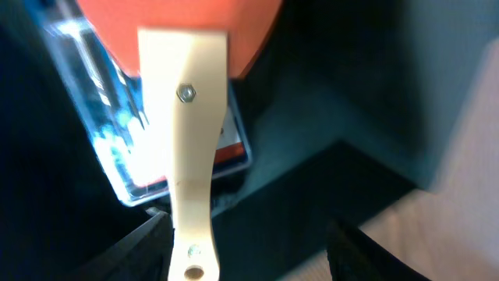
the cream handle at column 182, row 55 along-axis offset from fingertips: 1.1in
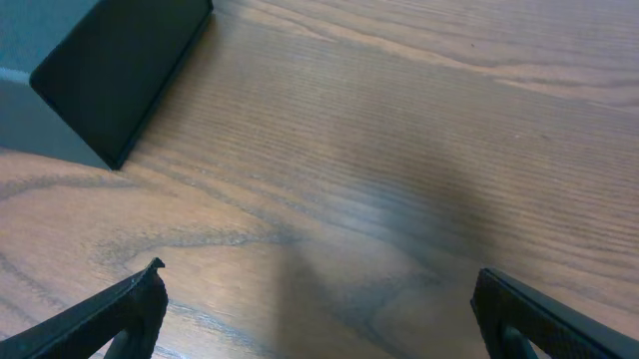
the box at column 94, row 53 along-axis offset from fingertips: 4.6in
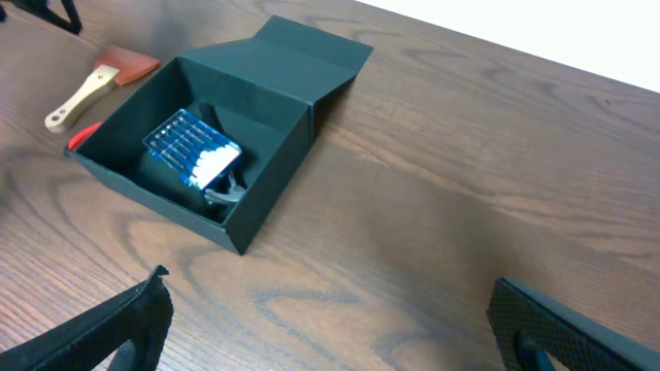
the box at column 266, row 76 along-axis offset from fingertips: 15.1in
